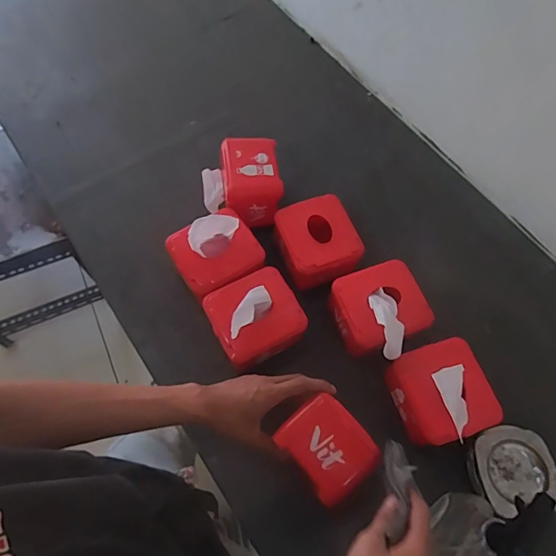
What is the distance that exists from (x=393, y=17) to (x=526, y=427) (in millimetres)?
777

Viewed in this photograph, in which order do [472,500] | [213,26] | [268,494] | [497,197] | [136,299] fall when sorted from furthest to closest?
[213,26] → [497,197] → [136,299] → [268,494] → [472,500]

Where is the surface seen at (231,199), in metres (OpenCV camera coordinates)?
(-0.076, -0.128, 0.707)

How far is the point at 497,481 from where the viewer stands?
0.61 m

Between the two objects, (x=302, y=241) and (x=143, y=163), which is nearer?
(x=302, y=241)

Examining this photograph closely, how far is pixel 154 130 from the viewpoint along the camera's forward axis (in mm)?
863

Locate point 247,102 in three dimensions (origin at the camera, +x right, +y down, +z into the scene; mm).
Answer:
(-60, -350, 867)

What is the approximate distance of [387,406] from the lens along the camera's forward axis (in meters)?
0.67

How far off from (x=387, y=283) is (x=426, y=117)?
530 millimetres

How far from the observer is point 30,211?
46.17 inches

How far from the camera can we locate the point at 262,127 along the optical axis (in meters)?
0.87

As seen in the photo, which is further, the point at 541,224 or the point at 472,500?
the point at 541,224

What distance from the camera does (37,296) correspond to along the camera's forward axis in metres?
1.37

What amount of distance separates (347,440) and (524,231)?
53.0 centimetres

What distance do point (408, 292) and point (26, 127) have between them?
2.646 ft

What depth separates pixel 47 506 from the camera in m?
0.38

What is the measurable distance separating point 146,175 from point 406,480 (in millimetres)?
674

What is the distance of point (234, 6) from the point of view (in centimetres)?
103.5

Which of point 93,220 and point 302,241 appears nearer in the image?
point 302,241

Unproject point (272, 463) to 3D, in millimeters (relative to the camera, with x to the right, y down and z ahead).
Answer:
(-9, 279, 653)

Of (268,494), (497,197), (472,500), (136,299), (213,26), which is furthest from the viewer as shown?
(213,26)

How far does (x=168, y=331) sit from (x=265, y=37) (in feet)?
2.51

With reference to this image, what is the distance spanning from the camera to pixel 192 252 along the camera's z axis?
66.6 cm
